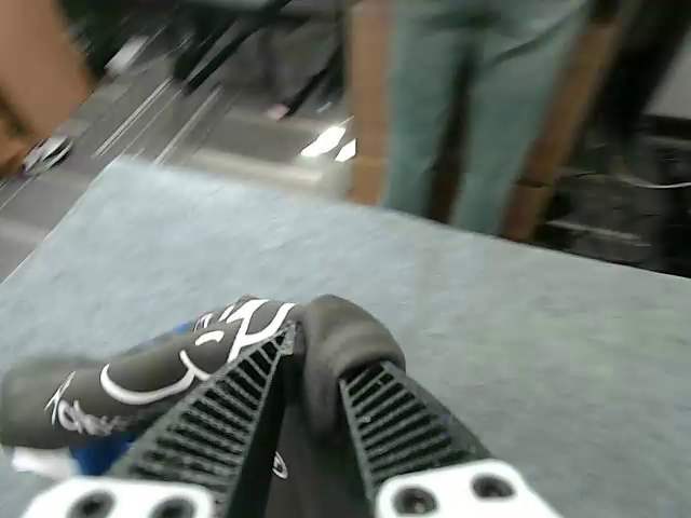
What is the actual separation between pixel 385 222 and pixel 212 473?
1.491 feet

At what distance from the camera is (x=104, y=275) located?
0.498 metres

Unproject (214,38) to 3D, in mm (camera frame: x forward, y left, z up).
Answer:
(1956, 475, 857)

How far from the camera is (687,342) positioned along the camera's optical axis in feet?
1.397

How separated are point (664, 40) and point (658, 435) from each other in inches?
60.64

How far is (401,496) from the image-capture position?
71 millimetres

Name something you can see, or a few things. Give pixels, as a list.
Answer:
- black shirt [151, 379]

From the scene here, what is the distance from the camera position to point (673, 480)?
1.178ft

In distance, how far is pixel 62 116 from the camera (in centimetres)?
181.1

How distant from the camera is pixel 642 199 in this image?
4.954ft

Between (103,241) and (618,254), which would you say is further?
(618,254)

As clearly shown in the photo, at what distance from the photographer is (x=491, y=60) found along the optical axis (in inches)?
33.60

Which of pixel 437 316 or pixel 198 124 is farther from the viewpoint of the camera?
pixel 198 124

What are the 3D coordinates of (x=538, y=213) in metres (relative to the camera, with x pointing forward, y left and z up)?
(1.321, -0.546, 0.111)

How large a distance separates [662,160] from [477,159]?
0.976 m

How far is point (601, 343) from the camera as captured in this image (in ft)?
1.409

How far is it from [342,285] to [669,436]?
29.2 cm

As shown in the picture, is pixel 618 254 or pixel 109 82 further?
pixel 109 82
